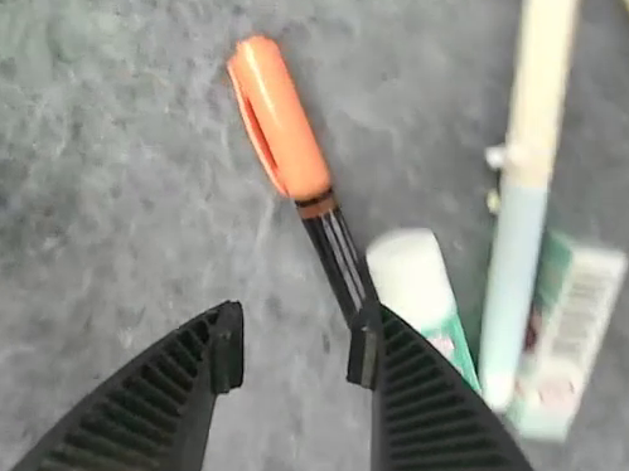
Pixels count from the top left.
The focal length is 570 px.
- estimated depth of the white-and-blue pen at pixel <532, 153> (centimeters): 16.2
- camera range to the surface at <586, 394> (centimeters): 19.4
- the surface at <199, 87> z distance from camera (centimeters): 15.7
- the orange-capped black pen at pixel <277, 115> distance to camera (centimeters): 15.0
